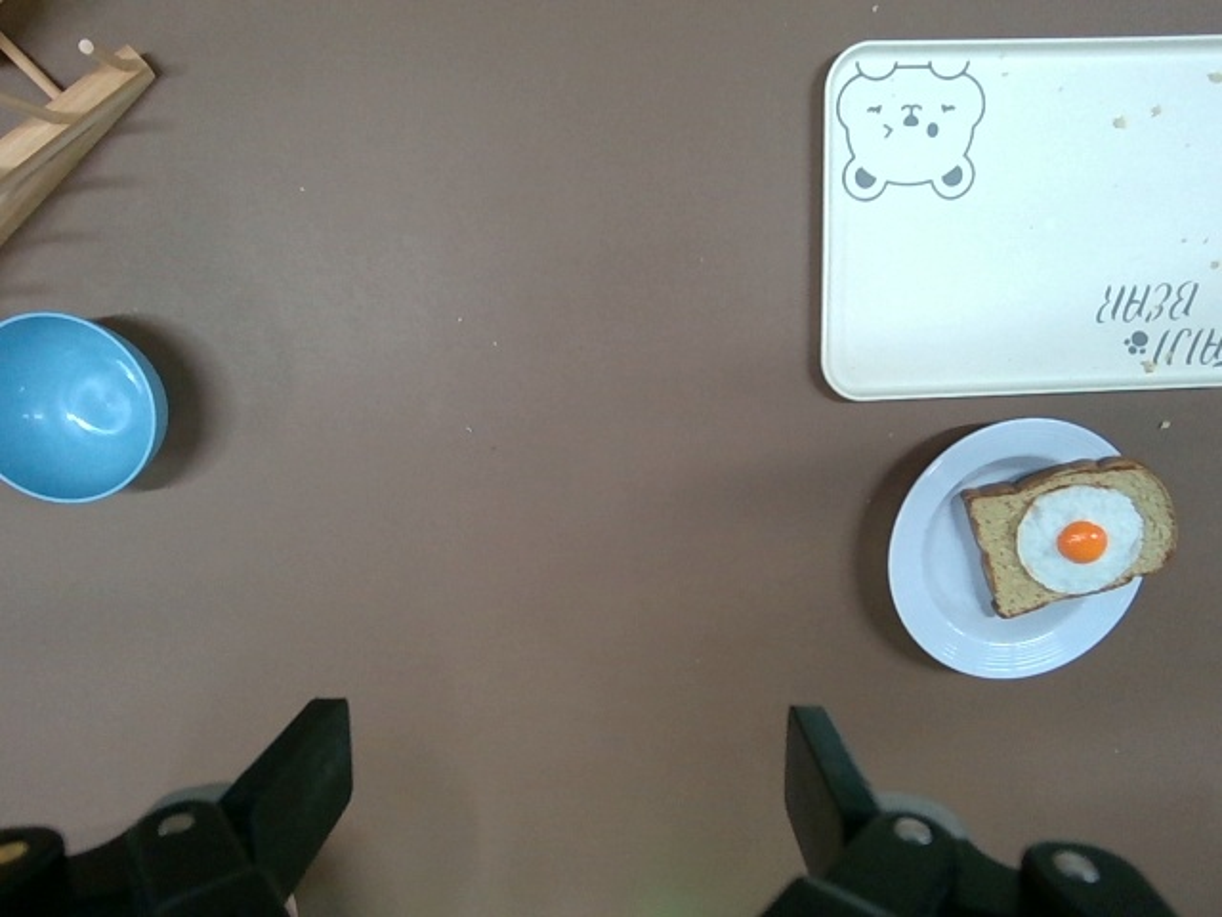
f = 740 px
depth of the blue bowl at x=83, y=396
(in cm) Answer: 55.4 centimetres
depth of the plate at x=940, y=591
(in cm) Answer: 61.6 centimetres
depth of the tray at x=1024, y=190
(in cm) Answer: 57.6 centimetres
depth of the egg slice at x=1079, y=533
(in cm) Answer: 57.2 centimetres
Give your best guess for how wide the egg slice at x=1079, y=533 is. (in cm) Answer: 9.8 centimetres
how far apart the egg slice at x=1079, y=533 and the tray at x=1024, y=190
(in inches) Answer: 10.7 inches
